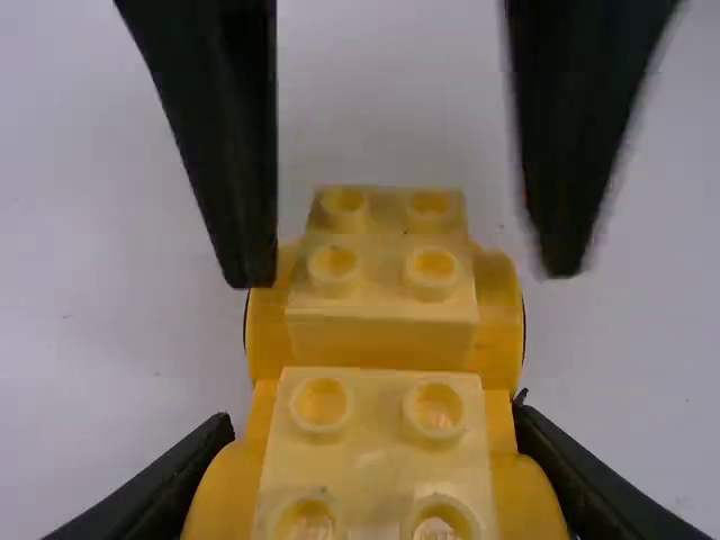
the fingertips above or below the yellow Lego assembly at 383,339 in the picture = Below
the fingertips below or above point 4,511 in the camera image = Above
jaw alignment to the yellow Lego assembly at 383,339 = Right 0 cm, up 3 cm
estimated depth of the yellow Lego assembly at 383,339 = 7 cm
